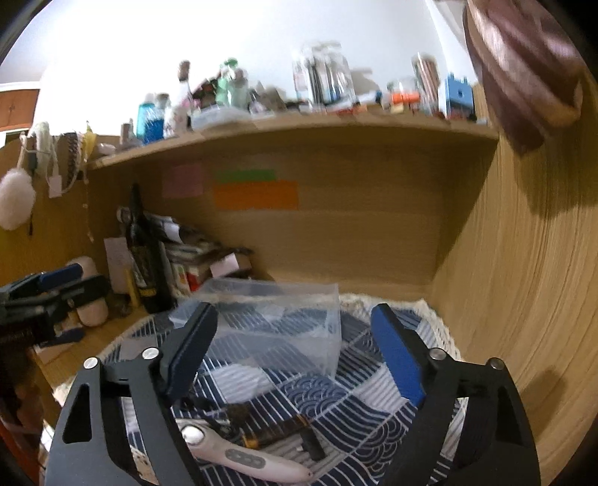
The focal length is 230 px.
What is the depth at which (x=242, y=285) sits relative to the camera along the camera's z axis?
44.1 centimetres

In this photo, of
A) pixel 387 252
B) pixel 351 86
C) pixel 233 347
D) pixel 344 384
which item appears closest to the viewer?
pixel 344 384

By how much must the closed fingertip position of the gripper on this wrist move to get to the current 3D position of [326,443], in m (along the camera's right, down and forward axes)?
(0.035, 0.178, 0.054)

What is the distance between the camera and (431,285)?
17.25 inches

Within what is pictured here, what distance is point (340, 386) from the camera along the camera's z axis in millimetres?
269

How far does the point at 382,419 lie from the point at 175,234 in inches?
18.97

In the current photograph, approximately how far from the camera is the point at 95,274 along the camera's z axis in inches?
14.28

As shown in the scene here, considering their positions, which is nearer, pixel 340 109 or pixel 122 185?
pixel 340 109

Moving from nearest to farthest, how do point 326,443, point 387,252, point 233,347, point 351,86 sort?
point 326,443 → point 233,347 → point 351,86 → point 387,252

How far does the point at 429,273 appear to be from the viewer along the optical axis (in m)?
0.45

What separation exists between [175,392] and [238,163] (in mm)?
493

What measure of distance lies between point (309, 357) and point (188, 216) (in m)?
0.46

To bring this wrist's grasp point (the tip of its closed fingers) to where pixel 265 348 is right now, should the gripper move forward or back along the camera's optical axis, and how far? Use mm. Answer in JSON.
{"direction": "forward", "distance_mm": 159}

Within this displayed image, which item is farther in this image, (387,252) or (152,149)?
(387,252)

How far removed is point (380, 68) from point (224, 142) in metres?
0.38

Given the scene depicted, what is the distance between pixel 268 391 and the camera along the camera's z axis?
26.4 cm

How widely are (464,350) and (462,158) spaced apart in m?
0.31

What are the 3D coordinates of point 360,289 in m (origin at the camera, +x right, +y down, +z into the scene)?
(0.151, 0.095, 0.500)

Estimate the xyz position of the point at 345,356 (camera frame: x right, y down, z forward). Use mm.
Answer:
(81, 170, 325)

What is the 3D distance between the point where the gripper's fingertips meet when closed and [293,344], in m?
0.17

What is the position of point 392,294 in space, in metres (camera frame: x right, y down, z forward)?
(0.224, 0.104, 0.479)

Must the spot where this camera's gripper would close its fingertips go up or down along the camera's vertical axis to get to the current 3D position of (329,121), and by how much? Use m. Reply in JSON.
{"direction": "up", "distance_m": 0.178}

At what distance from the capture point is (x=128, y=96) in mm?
511

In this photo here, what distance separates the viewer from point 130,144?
1.144 ft

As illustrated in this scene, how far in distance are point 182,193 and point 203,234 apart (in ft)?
0.40

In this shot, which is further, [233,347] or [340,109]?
[233,347]

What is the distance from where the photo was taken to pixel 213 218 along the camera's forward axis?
1.761 ft
